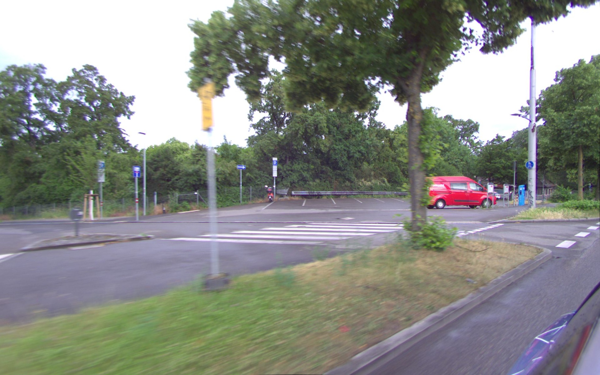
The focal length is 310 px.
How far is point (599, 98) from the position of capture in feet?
59.9

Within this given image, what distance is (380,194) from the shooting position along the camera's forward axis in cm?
3643

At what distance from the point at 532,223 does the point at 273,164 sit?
18.4m

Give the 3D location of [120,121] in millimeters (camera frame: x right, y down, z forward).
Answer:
(-20468, -6997, 36142)

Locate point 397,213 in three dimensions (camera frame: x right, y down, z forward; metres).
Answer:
(2.14, 0.60, 6.54)

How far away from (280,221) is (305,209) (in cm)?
466

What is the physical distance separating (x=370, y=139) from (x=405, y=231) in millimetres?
25336

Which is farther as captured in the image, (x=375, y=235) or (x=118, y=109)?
(x=118, y=109)

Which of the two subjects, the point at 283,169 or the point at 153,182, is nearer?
the point at 153,182

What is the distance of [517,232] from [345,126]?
22800mm

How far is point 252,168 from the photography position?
92.2ft

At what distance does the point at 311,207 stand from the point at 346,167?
1315cm

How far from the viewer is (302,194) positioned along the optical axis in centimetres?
2926

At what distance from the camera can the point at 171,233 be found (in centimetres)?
1148

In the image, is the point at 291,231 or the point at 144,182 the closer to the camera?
the point at 291,231

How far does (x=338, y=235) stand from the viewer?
1026 cm

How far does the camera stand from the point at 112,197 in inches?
1091

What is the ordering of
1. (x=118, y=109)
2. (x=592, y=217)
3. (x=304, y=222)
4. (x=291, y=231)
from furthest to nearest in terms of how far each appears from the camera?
(x=118, y=109) > (x=592, y=217) > (x=304, y=222) > (x=291, y=231)

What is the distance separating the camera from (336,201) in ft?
86.0

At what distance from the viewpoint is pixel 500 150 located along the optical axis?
62.8m

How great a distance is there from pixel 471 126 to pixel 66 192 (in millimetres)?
71104

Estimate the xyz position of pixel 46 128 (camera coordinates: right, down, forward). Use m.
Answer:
(-28.92, -6.16, 35.93)

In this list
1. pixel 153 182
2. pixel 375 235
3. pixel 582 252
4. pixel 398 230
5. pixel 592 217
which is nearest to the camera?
pixel 398 230
